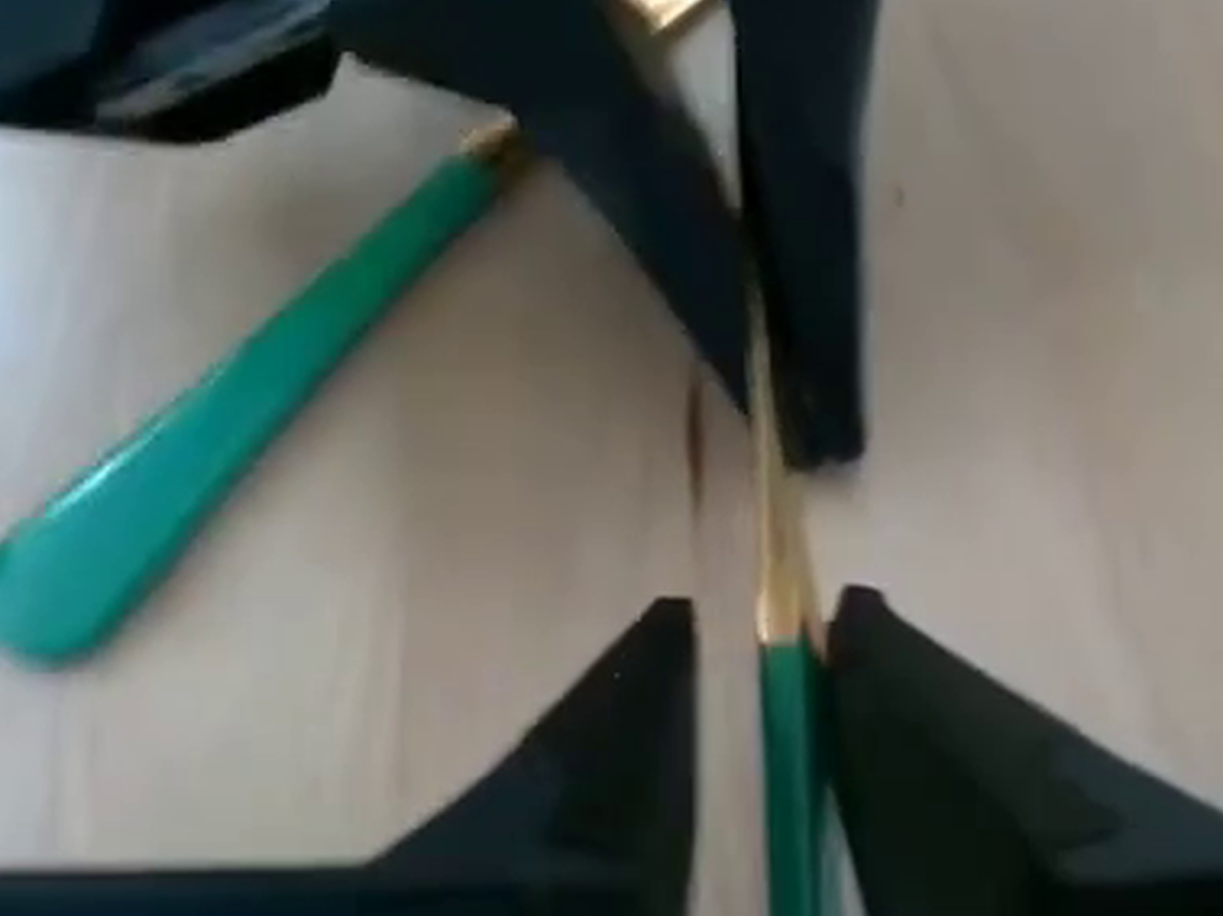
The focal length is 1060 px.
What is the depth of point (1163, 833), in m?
0.062
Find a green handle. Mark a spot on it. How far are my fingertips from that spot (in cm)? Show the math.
Where the fingertips would meet: at (770, 661), depth: about 10.9 cm
Green handle: at (88, 555), depth: about 13.9 cm
Ahead = object depth - fingertip depth = 13.9 - 10.9 = 3.0 cm
Right of the fingertips: about -8.7 cm
Down from the fingertips: about -0.9 cm
Straight-line distance = sqrt(ahead^2 + right^2 + down^2) = sqrt(3.0^2 + (-8.7)^2 + (-0.9)^2) = 9.2 cm
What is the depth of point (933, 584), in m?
0.133
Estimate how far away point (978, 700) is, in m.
0.081
